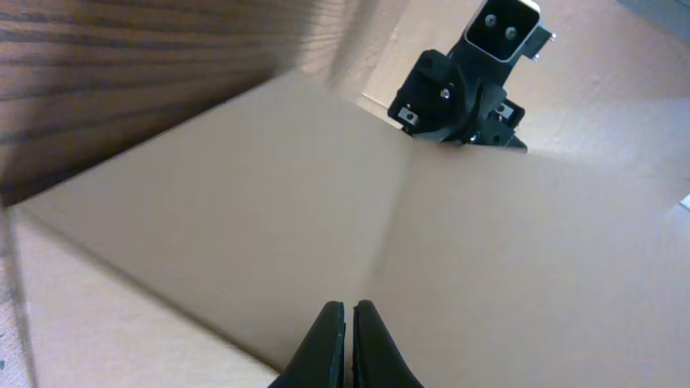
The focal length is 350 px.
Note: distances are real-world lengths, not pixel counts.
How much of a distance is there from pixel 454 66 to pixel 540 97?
2.089 ft

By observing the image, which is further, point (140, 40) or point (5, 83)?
point (140, 40)

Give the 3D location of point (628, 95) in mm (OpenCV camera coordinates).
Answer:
(607, -215, 750)

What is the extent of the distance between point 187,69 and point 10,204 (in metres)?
0.08

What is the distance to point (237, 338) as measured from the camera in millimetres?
93

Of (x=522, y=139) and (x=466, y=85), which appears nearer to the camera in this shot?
(x=466, y=85)

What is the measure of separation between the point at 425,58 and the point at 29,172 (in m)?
0.26

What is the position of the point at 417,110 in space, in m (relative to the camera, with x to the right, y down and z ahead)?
(0.058, -0.069, 0.288)

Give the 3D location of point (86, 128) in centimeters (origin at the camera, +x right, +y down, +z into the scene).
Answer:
(-8.1, -2.1, 10.8)

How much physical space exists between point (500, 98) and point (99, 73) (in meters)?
0.26

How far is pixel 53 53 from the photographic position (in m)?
0.09

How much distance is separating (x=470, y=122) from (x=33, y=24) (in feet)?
0.83

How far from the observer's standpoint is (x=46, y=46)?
0.08 m

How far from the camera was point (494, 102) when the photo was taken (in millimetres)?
273

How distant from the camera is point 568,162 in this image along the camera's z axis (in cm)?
81.8

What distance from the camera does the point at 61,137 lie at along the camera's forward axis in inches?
3.99

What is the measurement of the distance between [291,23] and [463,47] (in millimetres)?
138

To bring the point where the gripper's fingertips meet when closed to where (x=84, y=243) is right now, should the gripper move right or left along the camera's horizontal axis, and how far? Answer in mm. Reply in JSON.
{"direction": "left", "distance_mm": 68}

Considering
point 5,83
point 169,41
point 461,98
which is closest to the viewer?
point 5,83

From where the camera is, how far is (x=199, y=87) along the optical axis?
159 mm

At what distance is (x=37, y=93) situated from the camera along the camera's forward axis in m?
0.09

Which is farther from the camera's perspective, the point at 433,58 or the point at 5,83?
the point at 433,58

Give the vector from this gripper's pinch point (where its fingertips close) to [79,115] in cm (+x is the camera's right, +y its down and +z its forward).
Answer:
(-7.9, -5.7, 0.8)

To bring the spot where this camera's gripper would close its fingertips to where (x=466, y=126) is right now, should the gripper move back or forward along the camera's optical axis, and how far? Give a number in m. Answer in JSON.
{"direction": "forward", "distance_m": 0.176}

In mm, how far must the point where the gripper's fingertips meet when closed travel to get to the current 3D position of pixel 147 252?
57

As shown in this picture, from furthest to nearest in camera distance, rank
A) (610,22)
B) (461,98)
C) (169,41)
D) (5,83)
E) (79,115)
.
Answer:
1. (610,22)
2. (461,98)
3. (169,41)
4. (79,115)
5. (5,83)

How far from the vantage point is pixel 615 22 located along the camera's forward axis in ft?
2.33
